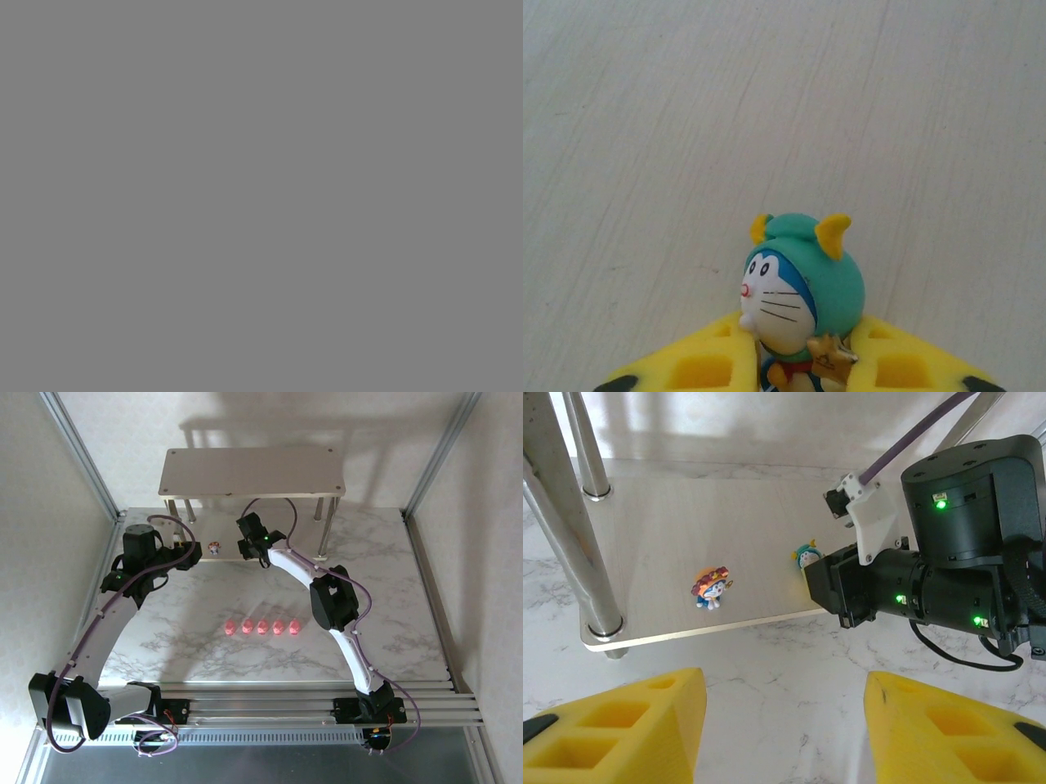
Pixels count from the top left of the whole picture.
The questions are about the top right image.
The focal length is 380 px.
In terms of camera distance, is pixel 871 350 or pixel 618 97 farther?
pixel 618 97

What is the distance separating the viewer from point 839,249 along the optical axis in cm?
8.2

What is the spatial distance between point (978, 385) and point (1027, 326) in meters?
0.05

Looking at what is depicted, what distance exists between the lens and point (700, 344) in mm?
76

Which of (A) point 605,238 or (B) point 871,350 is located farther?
(A) point 605,238

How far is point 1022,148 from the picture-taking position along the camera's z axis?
4.35 inches

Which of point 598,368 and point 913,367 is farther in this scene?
point 598,368

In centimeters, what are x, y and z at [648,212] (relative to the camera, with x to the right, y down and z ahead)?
(-3.9, 0.5, 10.9)

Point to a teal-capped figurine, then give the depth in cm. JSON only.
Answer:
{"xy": [801, 289], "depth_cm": 7.6}

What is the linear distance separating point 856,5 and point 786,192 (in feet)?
0.23

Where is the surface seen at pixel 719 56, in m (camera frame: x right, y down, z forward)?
(-0.021, -0.045, 0.121)

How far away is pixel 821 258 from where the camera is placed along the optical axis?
0.08 m

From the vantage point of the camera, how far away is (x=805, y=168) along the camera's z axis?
111 mm

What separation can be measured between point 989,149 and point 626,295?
0.11 m

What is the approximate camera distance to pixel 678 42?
12.3 cm

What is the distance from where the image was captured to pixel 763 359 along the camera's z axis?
6.9 cm

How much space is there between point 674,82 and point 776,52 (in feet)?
0.11

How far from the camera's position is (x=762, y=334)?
7.8 centimetres
